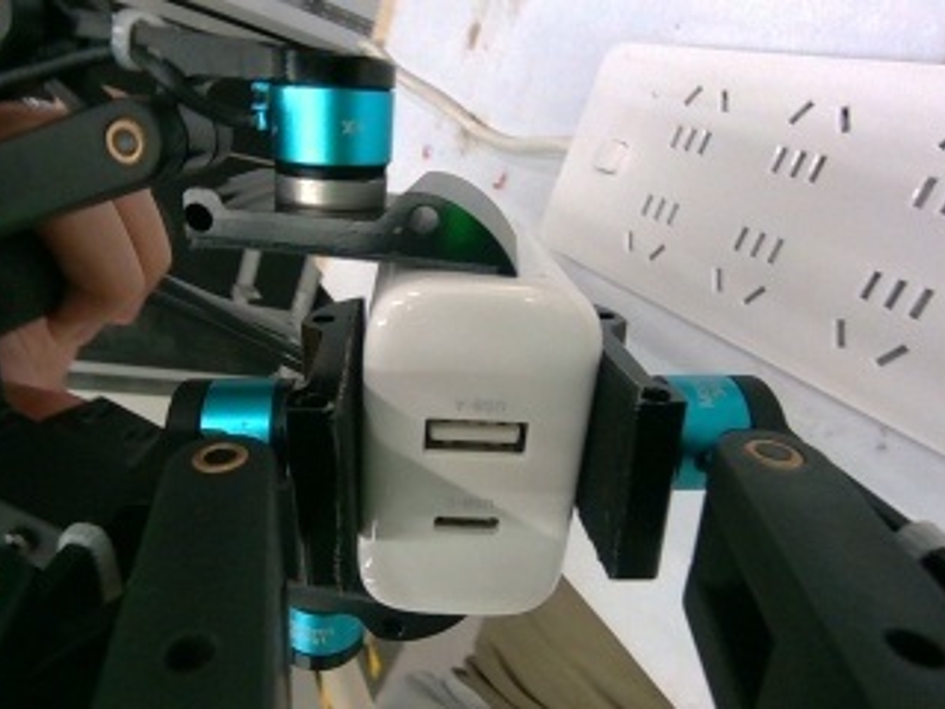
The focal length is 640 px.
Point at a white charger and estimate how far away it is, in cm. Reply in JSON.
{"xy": [479, 341], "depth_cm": 8.8}
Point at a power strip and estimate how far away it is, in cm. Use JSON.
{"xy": [789, 193], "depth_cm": 18.9}
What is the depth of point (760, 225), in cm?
19.6
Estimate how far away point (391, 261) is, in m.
0.093
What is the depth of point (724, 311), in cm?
20.4
